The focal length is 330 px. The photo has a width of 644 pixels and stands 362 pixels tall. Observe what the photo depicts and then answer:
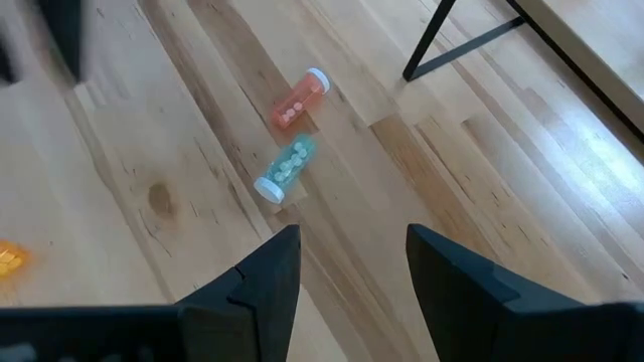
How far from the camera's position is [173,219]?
0.265 m

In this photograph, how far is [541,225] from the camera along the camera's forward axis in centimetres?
31.5

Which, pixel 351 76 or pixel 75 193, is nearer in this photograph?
pixel 75 193

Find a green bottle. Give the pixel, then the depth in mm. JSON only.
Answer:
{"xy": [285, 168], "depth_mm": 280}

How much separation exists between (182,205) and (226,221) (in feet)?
0.129

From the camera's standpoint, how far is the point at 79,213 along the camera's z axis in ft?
0.839

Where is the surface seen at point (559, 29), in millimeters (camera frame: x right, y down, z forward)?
(146, -97, 203)

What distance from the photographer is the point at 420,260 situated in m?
0.093

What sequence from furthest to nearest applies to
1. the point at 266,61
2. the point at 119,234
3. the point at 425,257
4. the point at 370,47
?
the point at 370,47 > the point at 266,61 > the point at 119,234 > the point at 425,257

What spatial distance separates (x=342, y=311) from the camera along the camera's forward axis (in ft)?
0.855

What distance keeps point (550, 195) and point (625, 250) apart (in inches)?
3.46

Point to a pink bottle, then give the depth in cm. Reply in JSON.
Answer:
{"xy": [298, 99], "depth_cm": 31.9}

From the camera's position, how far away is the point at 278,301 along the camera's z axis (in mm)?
74

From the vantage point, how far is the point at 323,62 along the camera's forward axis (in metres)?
0.343

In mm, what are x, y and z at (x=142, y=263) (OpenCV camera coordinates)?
(-145, 63, 250)

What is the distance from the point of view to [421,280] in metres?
0.093

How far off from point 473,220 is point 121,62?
14.47 inches

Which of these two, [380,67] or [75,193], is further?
[380,67]

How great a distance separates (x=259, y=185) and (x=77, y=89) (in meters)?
0.194
